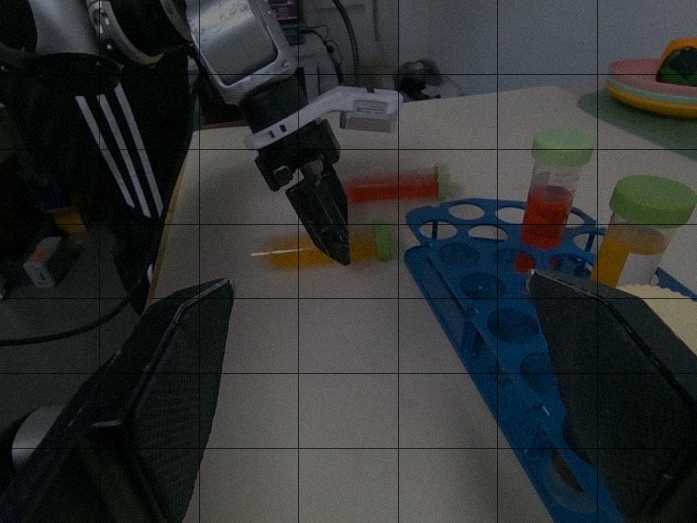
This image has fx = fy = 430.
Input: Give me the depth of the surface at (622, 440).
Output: 6.8 centimeters
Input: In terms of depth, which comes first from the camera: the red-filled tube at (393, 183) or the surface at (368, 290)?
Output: the surface at (368, 290)
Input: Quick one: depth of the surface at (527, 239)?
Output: 30.0 centimeters
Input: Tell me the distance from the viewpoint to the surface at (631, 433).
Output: 6.6 centimeters
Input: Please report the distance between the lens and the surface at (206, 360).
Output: 7.9 centimeters
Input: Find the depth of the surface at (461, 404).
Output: 25.2 centimeters
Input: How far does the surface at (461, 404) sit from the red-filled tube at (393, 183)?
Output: 23.8 centimeters
